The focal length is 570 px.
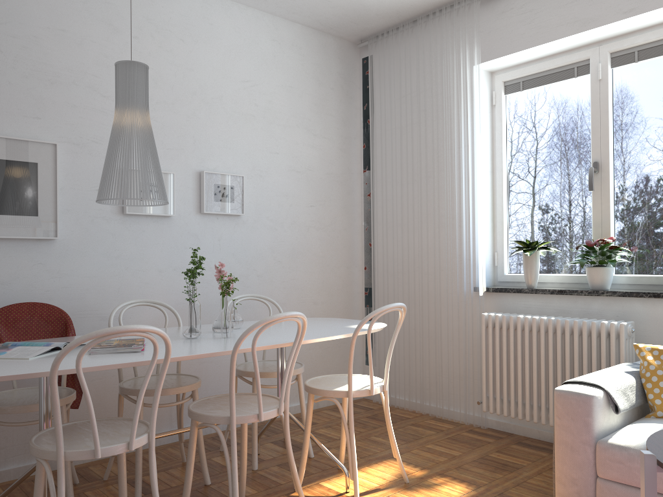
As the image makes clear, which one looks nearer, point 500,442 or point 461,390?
point 500,442

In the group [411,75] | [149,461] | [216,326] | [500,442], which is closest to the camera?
[149,461]

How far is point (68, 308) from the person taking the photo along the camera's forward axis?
3191mm

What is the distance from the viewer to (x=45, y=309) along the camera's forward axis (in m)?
2.90

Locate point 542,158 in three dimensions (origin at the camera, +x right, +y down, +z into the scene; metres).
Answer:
(1.40, -0.67, 3.82)

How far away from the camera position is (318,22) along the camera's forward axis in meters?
4.30

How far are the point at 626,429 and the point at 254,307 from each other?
97.1 inches

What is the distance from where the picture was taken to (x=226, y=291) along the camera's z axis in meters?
2.88

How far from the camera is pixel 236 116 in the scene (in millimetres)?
3938

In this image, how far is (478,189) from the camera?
3.79m

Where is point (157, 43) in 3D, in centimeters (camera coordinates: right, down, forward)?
(-108, -134, 356)

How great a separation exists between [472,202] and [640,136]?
1.04 m

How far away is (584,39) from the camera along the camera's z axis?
347 centimetres

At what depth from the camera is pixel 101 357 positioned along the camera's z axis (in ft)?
6.89

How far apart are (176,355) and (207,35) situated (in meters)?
2.49

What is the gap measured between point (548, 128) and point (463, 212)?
774 mm

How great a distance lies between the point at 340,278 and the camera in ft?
15.0

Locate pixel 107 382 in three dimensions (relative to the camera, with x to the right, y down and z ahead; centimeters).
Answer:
(-130, 72, 333)

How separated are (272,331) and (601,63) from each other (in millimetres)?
2561

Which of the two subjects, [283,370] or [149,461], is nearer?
[149,461]

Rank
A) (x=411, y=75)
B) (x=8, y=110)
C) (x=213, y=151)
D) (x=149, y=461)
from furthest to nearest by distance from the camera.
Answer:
1. (x=411, y=75)
2. (x=213, y=151)
3. (x=8, y=110)
4. (x=149, y=461)

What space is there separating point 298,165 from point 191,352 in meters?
2.36

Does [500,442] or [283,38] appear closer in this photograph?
[500,442]
